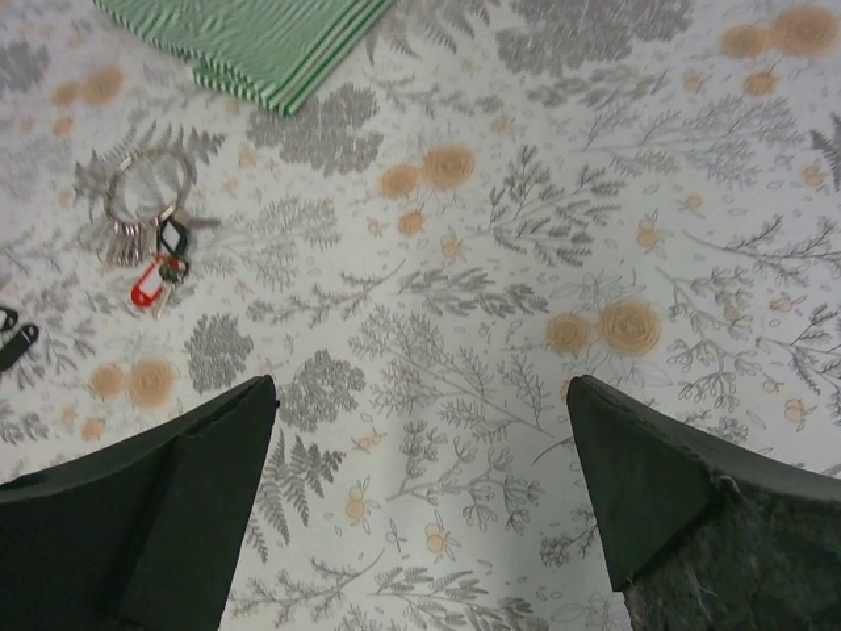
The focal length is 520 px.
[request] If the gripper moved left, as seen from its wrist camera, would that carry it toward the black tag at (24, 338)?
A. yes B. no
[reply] A
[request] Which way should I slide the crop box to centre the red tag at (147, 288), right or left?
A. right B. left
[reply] B
